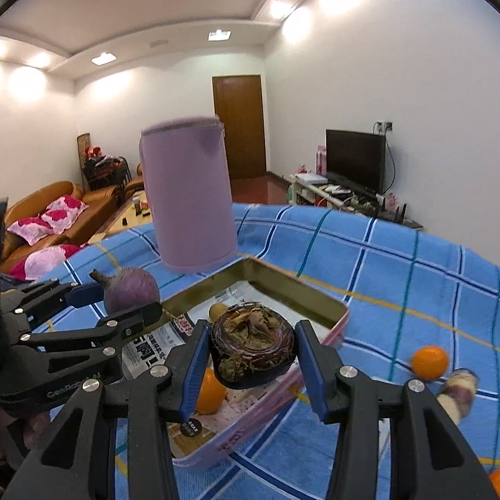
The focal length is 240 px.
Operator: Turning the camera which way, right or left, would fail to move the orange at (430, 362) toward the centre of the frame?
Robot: Left.
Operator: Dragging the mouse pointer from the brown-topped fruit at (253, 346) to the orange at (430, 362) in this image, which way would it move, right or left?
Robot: Right.
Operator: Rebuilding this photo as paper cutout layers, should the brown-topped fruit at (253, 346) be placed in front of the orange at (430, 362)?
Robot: Yes.
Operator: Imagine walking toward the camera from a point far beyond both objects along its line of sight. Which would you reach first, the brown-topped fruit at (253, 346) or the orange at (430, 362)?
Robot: The orange.
